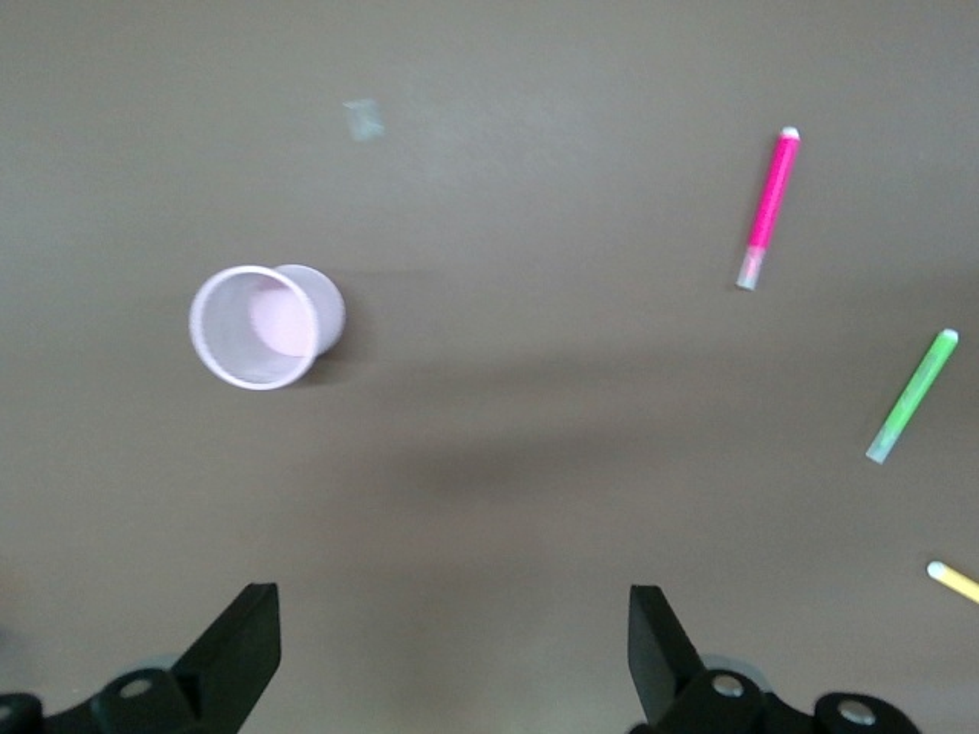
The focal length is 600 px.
Should the camera pan right to bring the cup to the centre of the shot? No.
If the photo were flipped vertically, which side would the cup be on, left or right? Left.
